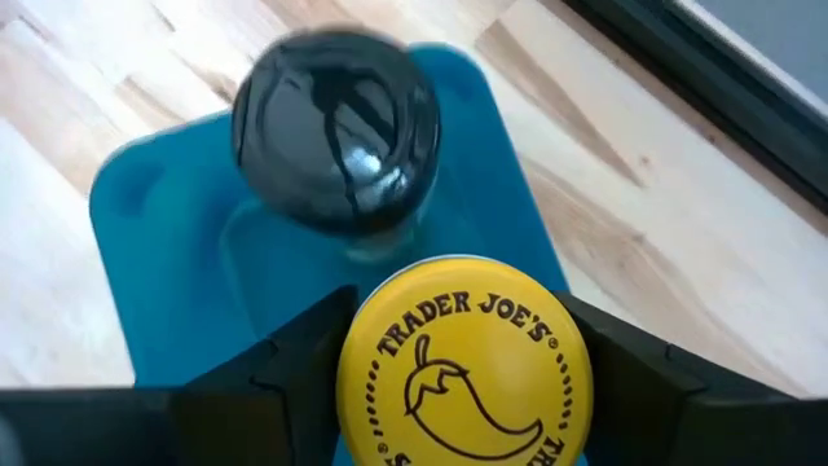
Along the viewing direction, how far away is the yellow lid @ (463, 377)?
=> Around 7.3 cm
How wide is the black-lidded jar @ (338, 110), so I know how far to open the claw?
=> Around 4.3 cm
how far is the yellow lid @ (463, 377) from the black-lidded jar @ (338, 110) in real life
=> Around 5.6 cm
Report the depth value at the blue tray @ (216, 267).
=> Around 18.4 cm
